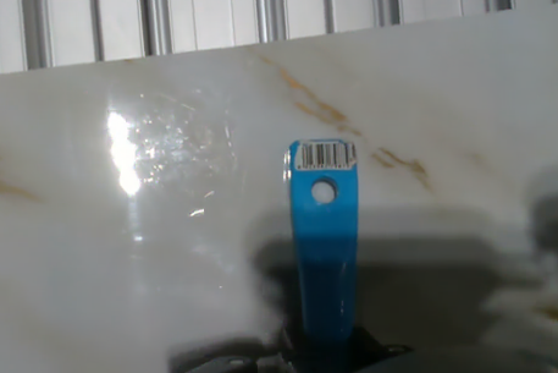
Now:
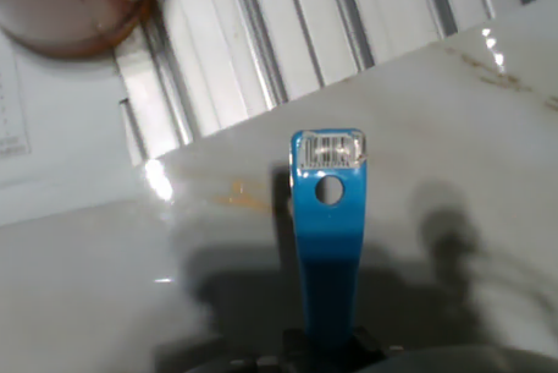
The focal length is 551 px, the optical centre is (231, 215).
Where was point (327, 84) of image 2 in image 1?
[109, 58]
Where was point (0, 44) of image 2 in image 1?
out of view
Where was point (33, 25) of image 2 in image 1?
out of view
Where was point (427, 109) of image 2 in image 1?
[224, 120]
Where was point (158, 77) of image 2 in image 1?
out of view
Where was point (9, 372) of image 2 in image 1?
out of view
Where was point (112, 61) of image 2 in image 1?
out of view
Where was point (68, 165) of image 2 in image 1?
out of view
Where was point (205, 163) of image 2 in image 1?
out of view
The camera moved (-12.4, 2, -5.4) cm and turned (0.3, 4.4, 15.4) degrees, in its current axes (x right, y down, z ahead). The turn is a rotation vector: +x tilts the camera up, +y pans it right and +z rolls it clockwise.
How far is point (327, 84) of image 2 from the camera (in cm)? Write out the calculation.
Same point in image 1: (109, 58)
Lens distortion: small
Corrected for the turn = (109, 58) rotated by (-0.3, -4.4, -15.4) degrees = (26, 102)
Parallax in x = 26 − 327 = -301 px
Pixels from centre = 26 − 231 = -205 px
Depth = (focal length × move right − pixels from centre × move ahead) ÷ parallax = (551 × (-12.4) − (-205) × (-5.4)) ÷ (-301) = (-6832.4 − 1107) ÷ (-301) = -7939.4 ÷ (-301) = 26.4 cm
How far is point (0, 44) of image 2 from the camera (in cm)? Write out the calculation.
Same point in image 1: out of view, so can't triangulate
Depth ≈ 24.7 cm
